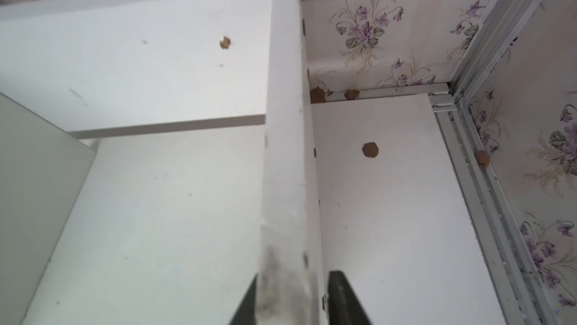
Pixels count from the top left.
How far ahead, along the approach direction, is the small brown crumb at x=371, y=149 from the gripper fingers (m)? Tell me briefly. Answer: 0.346 metres forward.
what's the side-to-side gap from the fingers to the small brown crumb at x=371, y=149
Use m. Tell me briefly. Answer: From here, 0.142 metres right.
